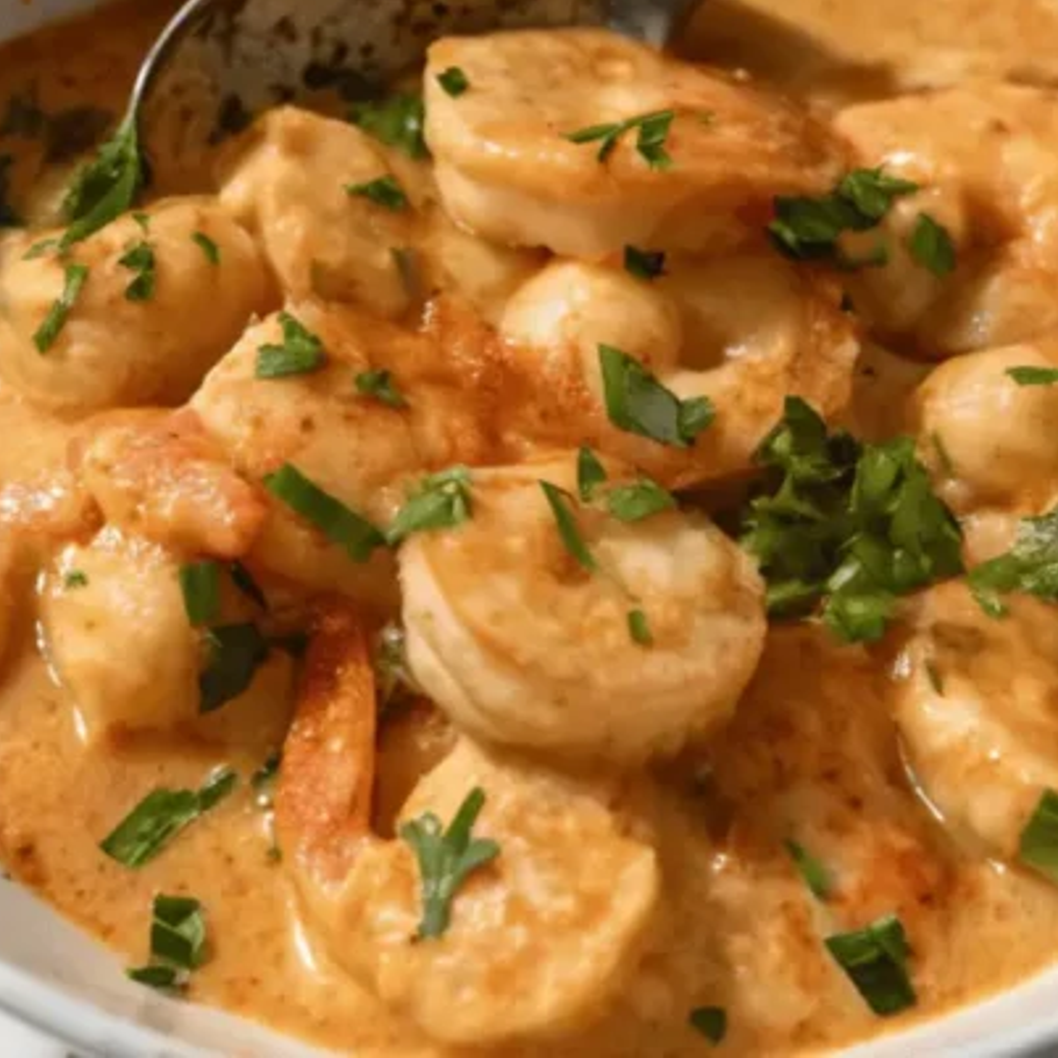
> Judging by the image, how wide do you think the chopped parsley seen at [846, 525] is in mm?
26
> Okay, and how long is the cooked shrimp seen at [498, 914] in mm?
45
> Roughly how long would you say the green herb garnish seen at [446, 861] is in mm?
17
